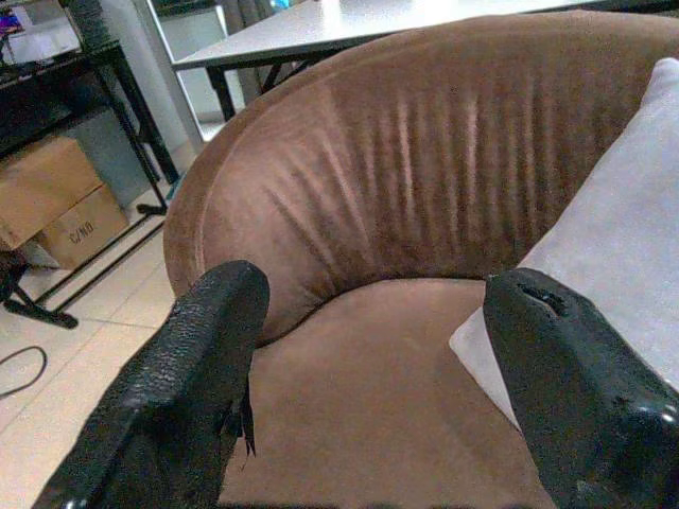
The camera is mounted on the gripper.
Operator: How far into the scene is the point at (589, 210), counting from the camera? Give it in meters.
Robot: Roughly 0.416 meters.
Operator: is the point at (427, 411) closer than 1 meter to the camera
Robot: Yes
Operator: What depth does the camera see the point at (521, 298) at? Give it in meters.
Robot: It's about 0.083 meters away.
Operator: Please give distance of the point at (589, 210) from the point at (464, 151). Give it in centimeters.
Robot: I get 25.1 centimeters.
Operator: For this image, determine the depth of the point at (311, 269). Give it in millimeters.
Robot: Approximately 692 millimeters.
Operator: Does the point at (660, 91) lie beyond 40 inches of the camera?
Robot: No
